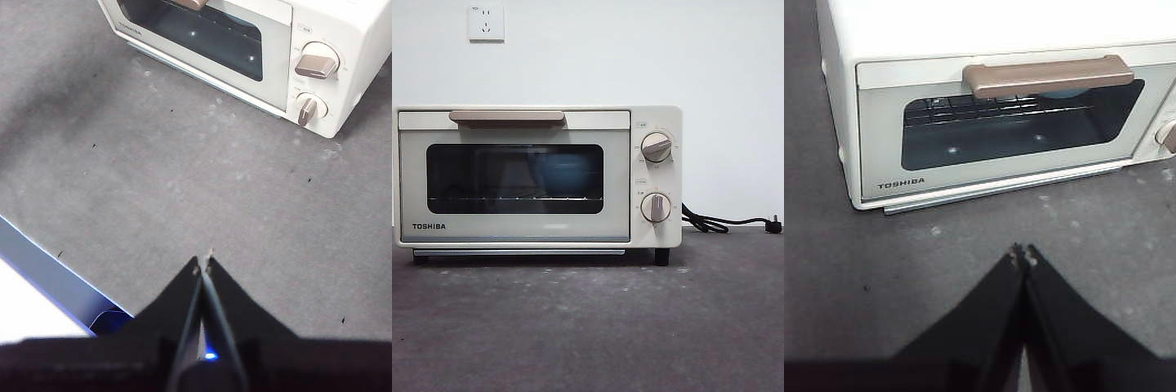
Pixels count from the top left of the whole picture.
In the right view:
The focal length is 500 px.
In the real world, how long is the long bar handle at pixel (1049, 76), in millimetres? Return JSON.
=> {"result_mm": 138}
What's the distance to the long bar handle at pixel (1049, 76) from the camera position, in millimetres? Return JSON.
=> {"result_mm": 381}
